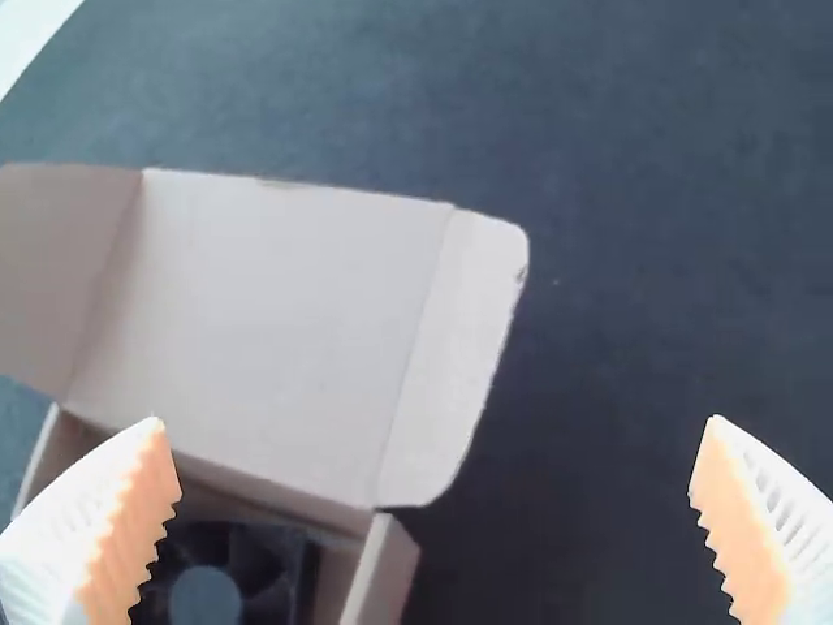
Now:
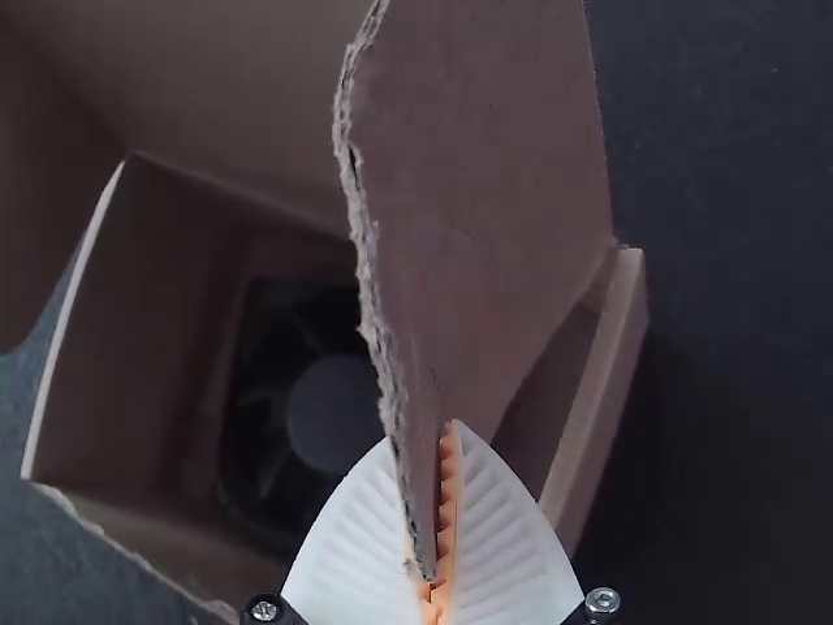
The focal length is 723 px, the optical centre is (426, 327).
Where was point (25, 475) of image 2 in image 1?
out of view
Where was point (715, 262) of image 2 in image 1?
[476, 507]
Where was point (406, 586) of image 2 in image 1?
out of view
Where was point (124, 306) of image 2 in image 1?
hidden
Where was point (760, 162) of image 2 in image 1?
[519, 429]
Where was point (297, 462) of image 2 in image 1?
out of view
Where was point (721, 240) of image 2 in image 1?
[482, 491]
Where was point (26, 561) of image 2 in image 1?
out of view
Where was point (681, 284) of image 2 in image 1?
[449, 524]
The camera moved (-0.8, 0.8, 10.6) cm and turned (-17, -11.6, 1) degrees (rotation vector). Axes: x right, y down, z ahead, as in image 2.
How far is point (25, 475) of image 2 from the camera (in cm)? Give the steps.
In image 1: out of view, so can't triangulate
Estimated depth ≈ 21.0 cm
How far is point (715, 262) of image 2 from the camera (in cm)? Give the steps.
In image 1: (476, 507)
Lens distortion: too large to triangulate
Estimated depth ≈ 23.9 cm
